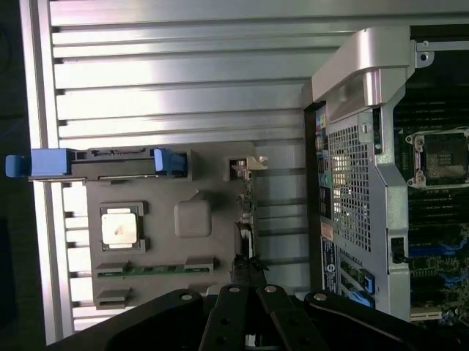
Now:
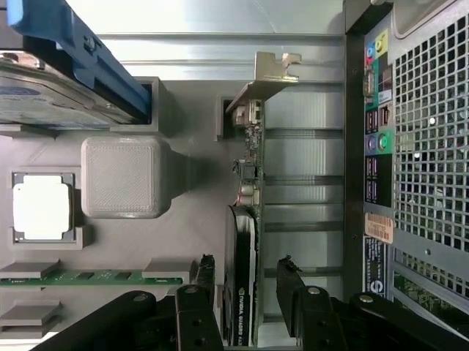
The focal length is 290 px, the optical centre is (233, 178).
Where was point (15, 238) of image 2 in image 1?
[103, 248]
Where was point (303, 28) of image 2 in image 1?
[277, 104]
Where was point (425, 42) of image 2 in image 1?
[341, 131]
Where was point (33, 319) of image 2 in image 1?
[119, 296]
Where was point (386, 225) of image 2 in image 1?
[330, 230]
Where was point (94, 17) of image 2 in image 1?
[143, 104]
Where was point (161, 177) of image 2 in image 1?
[209, 219]
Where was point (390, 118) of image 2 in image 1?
[328, 167]
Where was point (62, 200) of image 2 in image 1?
[132, 223]
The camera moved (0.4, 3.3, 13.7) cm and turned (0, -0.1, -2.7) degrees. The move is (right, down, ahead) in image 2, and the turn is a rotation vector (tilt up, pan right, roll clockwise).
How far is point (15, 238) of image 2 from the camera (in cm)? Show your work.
In image 1: (103, 248)
Lens distortion: small
Corrected for the turn = (103, 248) rotated by (0, 0.1, 2.7) degrees = (100, 242)
Shift in x = 100 - 15 = 85 px
Pixels from centre = 100 - 233 = -133 px
Depth = (focal length * move right - pixels from centre * move ahead) / shift = (290 * 0.4 - (-133) * 13.7) / 85 = (116 - (-1822.1)) / 85 = 1938.1 / 85 = 22.8 cm
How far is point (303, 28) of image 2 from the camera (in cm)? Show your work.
In image 1: (277, 104)
Lens distortion: small
Corrected for the turn = (277, 104) rotated by (0, 0.1, 2.7) degrees = (281, 106)
Shift in y = 106 - 28 = 78 px
Pixels from centre = 106 - 178 = -72 px
Depth = (focal length * move down - pixels from centre * move ahead) / shift = (290 * 3.3 - (-72) * 13.7) / 78 = (957 - (-986.4)) / 78 = 1943.4 / 78 = 24.9 cm
